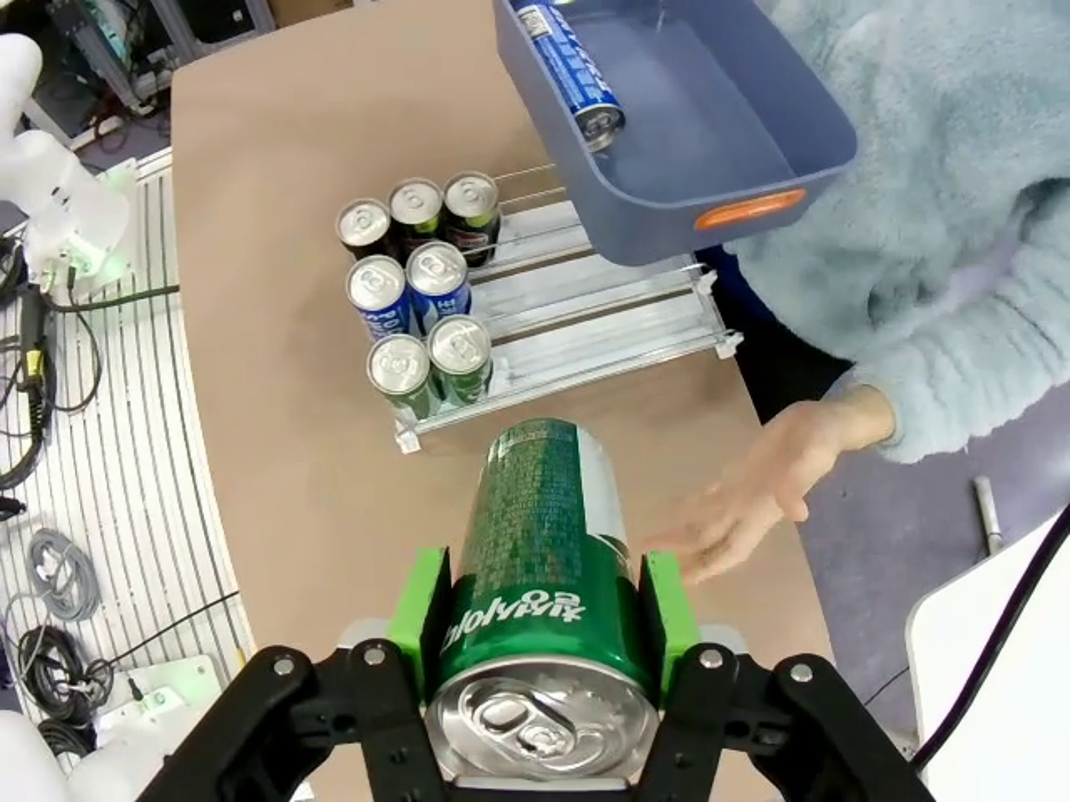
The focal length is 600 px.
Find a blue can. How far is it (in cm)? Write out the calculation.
Location: (437, 268)
Opposite edges: (412, 291), (467, 279)
Span in the image = sqrt((467 - 412)^2 + (291 - 279)^2) = 56 px
Real span ≈ 4.9 cm
Depth = focal length * real span / span in the image = 600 * 4.9 / 56 = 52.5 cm
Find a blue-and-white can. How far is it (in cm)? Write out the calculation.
Location: (377, 291)
Opposite edges: (351, 303), (407, 291)
Span in the image = sqrt((407 - 351)^2 + (303 - 291)^2) = 57 px
Real span ≈ 4.9 cm
Depth = focal length * real span / span in the image = 600 * 4.9 / 57 = 51.6 cm
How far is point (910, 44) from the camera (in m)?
0.354
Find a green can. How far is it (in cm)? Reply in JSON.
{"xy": [544, 677], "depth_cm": 10.4}
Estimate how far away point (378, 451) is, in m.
0.609
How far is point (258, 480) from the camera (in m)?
0.596
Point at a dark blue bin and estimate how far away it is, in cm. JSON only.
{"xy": [733, 141], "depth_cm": 43.2}
